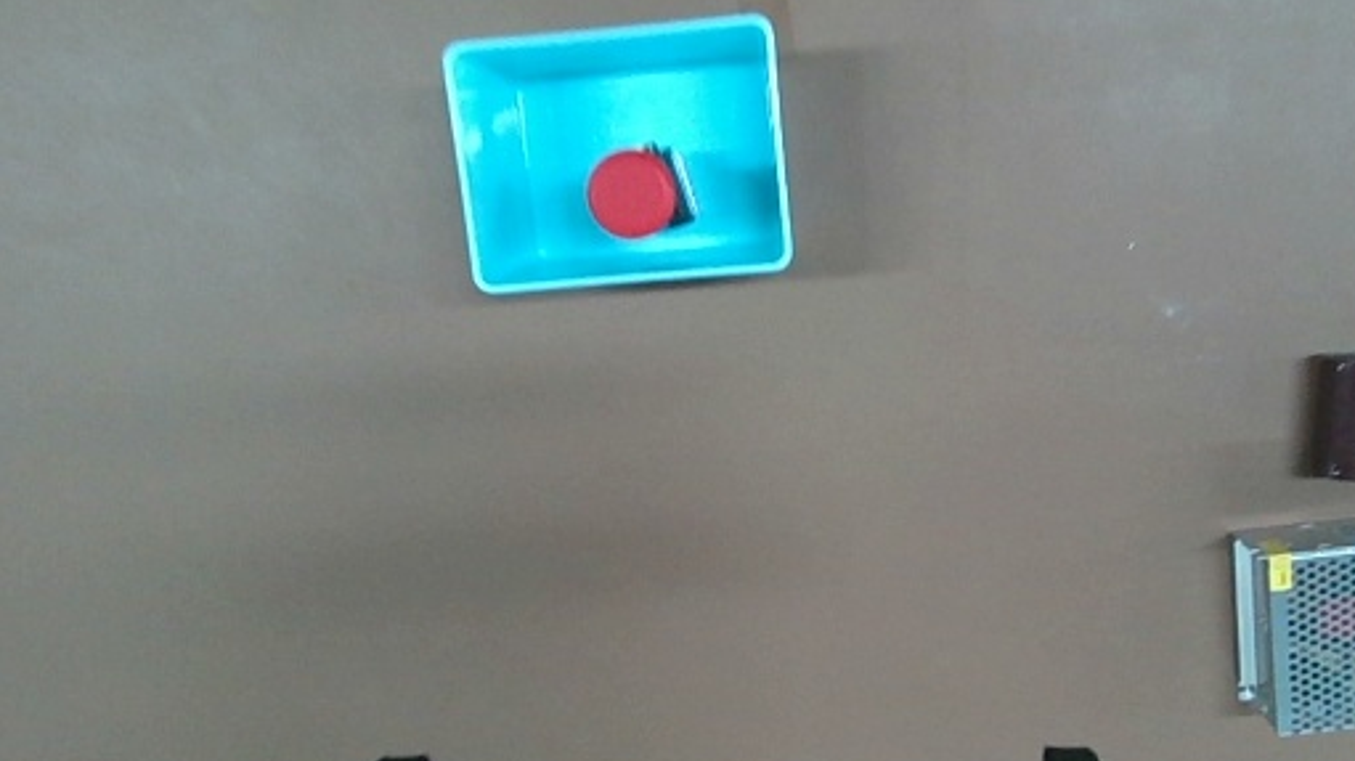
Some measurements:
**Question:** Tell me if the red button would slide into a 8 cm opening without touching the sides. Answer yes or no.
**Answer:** Yes.

